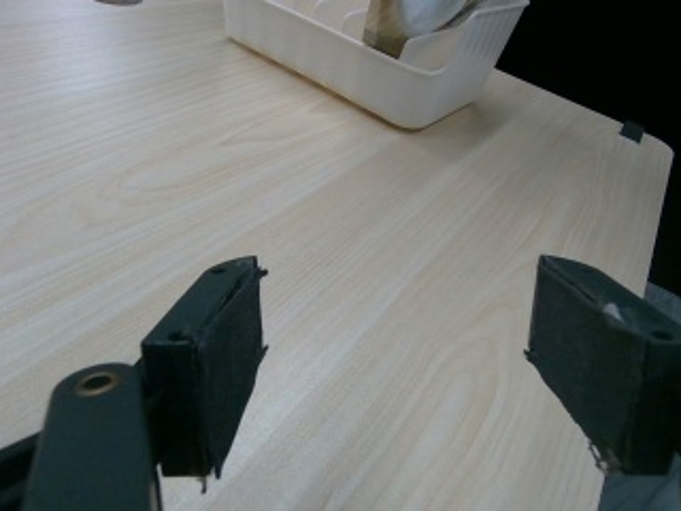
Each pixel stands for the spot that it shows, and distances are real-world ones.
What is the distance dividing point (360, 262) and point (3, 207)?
17.2 centimetres

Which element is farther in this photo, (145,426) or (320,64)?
(320,64)

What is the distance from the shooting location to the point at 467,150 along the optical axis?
0.358 metres

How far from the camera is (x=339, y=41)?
341 mm

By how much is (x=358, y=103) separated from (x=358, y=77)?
0.80 inches

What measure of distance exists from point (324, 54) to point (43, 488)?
13.98 inches

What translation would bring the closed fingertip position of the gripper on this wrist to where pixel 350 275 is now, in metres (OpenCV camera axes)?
(-0.010, 0.003, 0.120)

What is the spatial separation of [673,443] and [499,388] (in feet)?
0.446

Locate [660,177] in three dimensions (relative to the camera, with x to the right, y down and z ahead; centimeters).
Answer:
(28.2, -6.8, 39.0)

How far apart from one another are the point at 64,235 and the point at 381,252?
15.3 centimetres

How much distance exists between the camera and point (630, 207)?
1.119ft

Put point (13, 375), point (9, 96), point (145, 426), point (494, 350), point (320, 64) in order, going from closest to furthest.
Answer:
point (145, 426) → point (13, 375) → point (494, 350) → point (9, 96) → point (320, 64)

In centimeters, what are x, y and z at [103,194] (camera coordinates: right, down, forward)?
(-12.1, -3.1, 24.2)

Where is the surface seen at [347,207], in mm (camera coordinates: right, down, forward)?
(5, -28, 274)

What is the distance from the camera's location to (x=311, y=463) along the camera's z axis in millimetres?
162

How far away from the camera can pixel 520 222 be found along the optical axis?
29.8 centimetres

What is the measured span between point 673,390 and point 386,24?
32.2cm

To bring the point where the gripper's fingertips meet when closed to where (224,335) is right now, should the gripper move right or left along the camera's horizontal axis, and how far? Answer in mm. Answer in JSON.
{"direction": "left", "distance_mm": 34}

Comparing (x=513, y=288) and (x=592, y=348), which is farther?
(x=513, y=288)

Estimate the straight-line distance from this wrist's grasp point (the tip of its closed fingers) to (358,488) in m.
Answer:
0.086

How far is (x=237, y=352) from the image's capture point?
0.085m

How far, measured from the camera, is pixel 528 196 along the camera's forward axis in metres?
0.325

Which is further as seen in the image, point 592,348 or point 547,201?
point 547,201

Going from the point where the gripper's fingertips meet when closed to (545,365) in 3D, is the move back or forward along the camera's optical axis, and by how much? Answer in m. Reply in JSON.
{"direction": "back", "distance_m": 0.018}

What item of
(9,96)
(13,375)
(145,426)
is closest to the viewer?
(145,426)

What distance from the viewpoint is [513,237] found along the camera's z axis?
0.285 metres

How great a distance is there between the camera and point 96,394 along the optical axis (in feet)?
0.216
